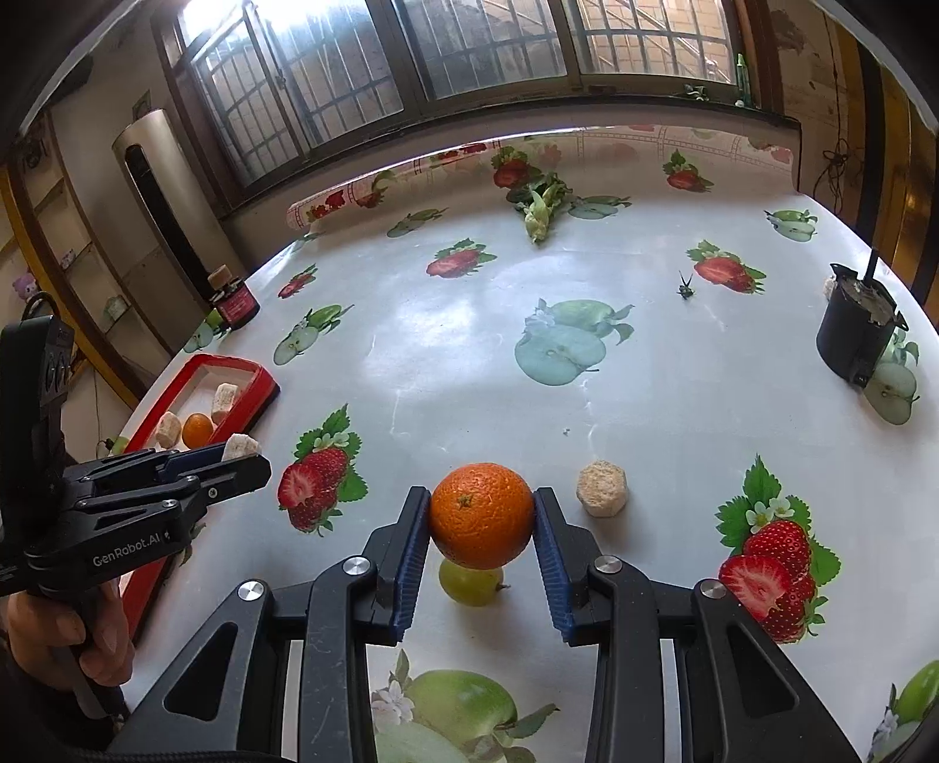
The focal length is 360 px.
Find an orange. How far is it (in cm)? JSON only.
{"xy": [482, 515], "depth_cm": 10.3}
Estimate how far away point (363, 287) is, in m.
0.375
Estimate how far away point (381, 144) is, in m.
1.125
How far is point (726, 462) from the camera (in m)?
0.154
